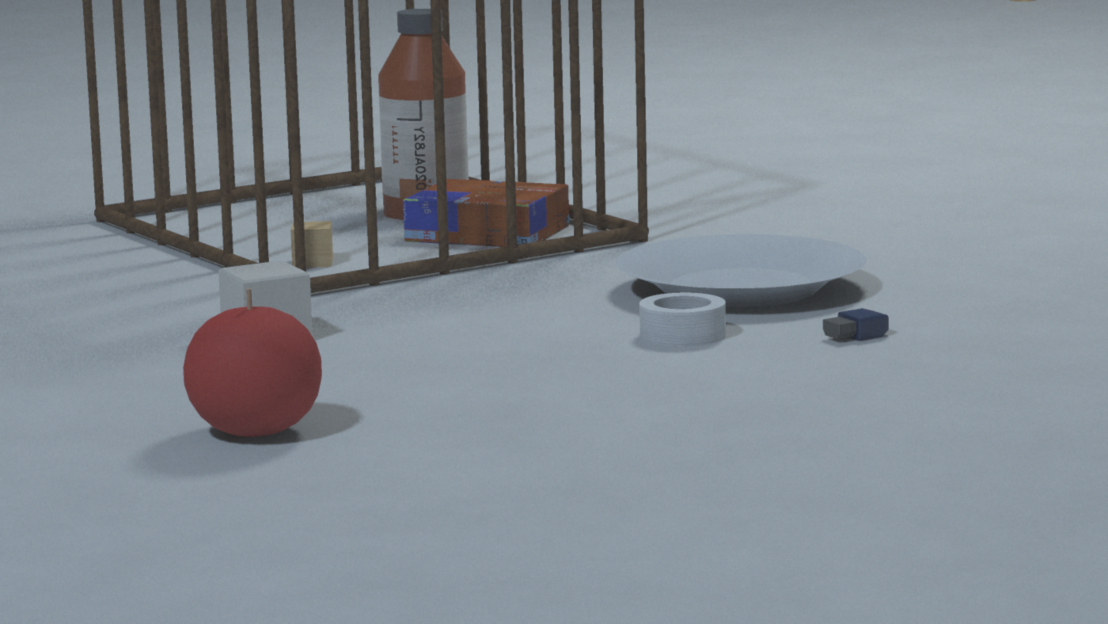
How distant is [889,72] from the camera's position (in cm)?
251.5

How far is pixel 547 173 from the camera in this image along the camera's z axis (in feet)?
6.884

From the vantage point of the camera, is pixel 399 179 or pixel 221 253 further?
pixel 399 179

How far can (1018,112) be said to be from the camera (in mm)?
2303

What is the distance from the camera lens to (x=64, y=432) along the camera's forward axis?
1456 mm

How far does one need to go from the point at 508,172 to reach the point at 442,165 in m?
0.048

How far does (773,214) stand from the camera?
1.938 m

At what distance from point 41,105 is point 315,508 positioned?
120.7 cm

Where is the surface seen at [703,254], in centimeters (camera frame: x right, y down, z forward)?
(9.1, -3.5, 177.1)

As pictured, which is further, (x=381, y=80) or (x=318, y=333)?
(x=381, y=80)

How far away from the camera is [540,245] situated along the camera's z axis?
181.8 cm

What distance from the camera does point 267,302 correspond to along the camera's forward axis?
1.610 m

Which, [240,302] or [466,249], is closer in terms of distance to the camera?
[240,302]

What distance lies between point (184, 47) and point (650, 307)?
1.282ft

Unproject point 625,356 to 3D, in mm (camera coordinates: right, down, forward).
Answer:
(39, 24, 1577)

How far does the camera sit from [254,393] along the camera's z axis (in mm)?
1408

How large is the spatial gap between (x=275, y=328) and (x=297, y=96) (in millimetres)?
318

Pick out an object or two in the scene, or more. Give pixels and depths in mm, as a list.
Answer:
- bottle (417, 115): 1929 mm
- block (316, 244): 1810 mm
